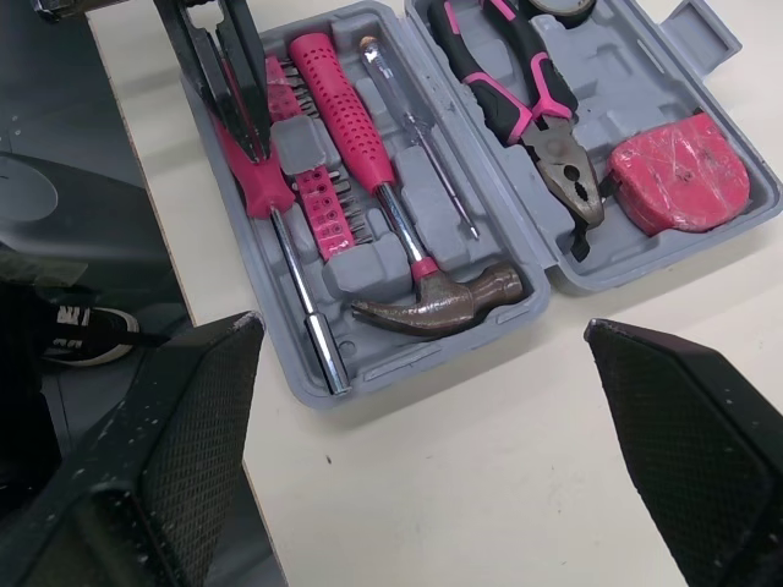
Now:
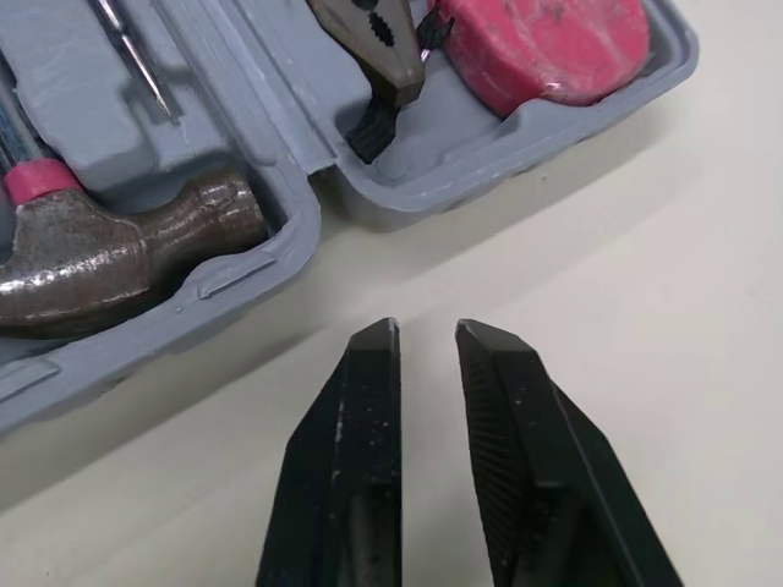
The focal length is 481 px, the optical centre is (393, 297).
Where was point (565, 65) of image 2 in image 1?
[689, 210]
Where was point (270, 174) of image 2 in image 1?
[526, 268]
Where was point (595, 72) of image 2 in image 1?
[708, 214]
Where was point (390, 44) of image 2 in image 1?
[586, 200]
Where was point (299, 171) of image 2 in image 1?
[540, 267]
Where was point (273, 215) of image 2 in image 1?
[526, 287]
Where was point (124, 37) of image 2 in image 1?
[455, 198]
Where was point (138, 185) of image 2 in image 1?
[462, 269]
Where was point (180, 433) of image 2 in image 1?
[473, 387]
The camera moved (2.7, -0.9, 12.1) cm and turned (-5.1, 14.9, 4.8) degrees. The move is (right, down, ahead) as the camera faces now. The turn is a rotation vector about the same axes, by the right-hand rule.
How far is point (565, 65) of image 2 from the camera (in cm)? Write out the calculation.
In image 1: (689, 210)
Lens distortion: small
Corrected for the turn = (689, 210) rotated by (5.1, -14.9, -4.8) degrees = (533, 160)
Parallax in y = 160 - 65 = 95 px
Pixels from centre = 160 - 297 = -137 px
Depth = (focal length · move down - pixels from centre · move ahead) / parallax = (481 · (-0.9) - (-137) · 12.1) / 95 = (-432.9 - (-1657.7)) / 95 = 1224.8 / 95 = 12.9 cm
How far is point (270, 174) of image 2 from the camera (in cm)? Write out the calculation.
In image 1: (526, 268)
Lens distortion: small
Corrected for the turn = (526, 268) rotated by (5.1, -14.9, -4.8) degrees = (394, 221)
Parallax in x = 394 - 270 = 124 px
Pixels from centre = 394 - 393 = 1 px
Depth = (focal length · move right - pixels from centre · move ahead) / parallax = (481 · 2.7 - 1 · 12.1) / 124 = (1298.7 - 12.1) / 124 = 1286.6 / 124 = 10.4 cm
